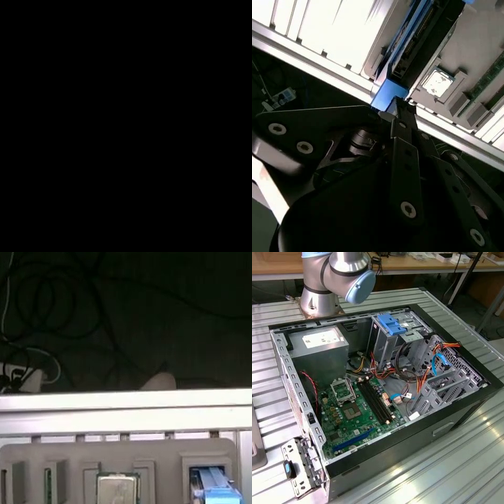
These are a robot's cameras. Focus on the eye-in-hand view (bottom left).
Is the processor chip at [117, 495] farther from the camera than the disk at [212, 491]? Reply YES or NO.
YES
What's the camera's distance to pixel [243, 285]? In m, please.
Approximately 1.135 m
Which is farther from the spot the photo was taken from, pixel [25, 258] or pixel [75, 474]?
Pixel [25, 258]
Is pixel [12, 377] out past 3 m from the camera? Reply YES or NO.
NO
